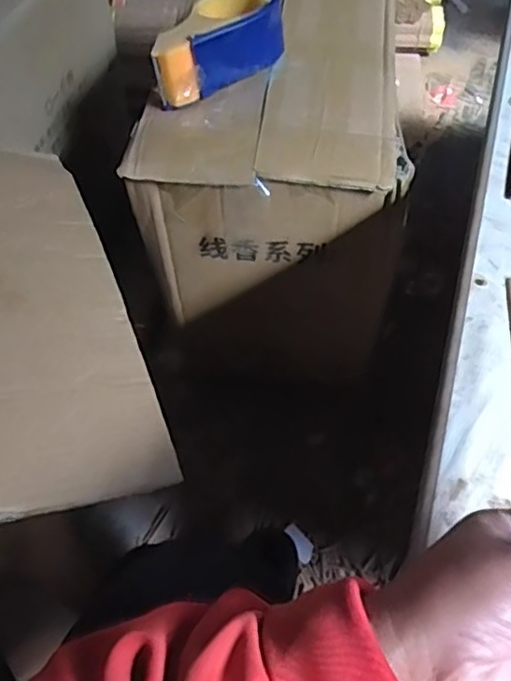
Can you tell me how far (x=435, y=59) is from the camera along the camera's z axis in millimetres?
1294

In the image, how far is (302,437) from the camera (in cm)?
84.9

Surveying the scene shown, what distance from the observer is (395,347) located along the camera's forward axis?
2.775 ft

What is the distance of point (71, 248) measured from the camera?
1.821 ft

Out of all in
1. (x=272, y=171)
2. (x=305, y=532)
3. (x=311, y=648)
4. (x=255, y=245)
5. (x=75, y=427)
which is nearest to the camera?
(x=311, y=648)

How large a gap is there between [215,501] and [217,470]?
40mm

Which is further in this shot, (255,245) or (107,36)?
(107,36)

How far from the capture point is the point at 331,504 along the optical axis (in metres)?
0.822

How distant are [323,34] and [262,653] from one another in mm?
634

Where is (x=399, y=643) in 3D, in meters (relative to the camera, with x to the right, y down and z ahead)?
(0.056, 0.117, 0.247)

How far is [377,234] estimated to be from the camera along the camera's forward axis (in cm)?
64.5

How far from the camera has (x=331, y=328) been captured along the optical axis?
848mm

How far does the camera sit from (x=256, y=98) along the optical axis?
620 mm

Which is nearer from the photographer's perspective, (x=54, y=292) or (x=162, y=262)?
(x=54, y=292)

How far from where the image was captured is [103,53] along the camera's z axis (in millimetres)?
866

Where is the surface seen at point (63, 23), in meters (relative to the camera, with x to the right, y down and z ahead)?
(-0.240, -0.395, 0.758)

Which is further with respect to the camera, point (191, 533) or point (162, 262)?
point (191, 533)

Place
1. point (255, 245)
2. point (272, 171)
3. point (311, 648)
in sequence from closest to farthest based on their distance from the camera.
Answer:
point (311, 648), point (272, 171), point (255, 245)

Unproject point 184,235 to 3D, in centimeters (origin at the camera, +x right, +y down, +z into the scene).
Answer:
(-7.6, -11.2, 66.0)

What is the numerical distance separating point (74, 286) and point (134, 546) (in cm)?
40.3

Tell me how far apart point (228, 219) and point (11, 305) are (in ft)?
0.774

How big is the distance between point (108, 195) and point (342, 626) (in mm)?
801

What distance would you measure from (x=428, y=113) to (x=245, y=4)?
646 mm
